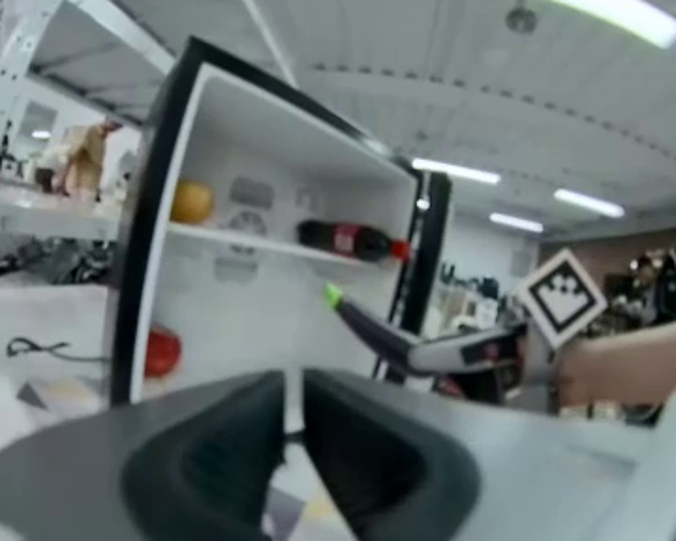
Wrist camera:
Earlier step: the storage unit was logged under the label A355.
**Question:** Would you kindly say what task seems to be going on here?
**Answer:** Handling items in a small fridge

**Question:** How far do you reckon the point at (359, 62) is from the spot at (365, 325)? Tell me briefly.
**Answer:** About 287.1 cm apart.

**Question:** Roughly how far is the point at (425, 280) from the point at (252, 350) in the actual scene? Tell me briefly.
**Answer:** About 35.8 cm, straight-line.

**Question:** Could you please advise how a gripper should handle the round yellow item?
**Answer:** Please grasp it gently around its sides so that it isn't squeezed or rolled away.

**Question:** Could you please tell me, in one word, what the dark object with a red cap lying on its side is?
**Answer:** Bottle

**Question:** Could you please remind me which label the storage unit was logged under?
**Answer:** Label A355

